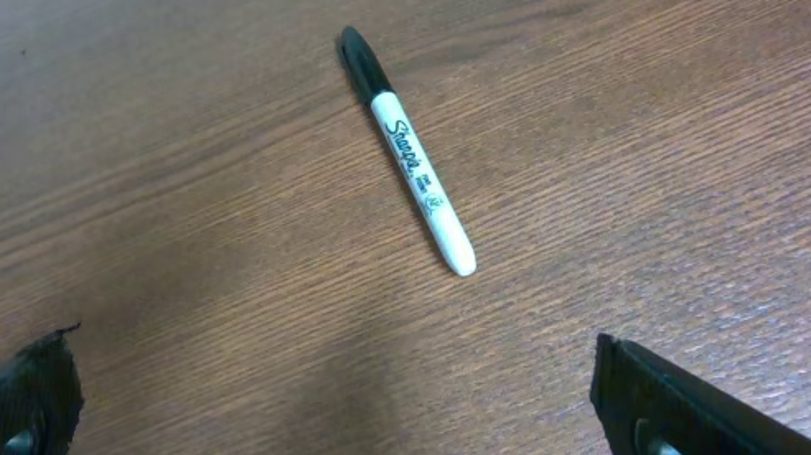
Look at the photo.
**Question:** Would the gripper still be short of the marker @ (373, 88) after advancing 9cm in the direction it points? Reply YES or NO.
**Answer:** YES.

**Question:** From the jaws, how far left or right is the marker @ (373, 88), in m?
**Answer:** It's 0.013m to the right.

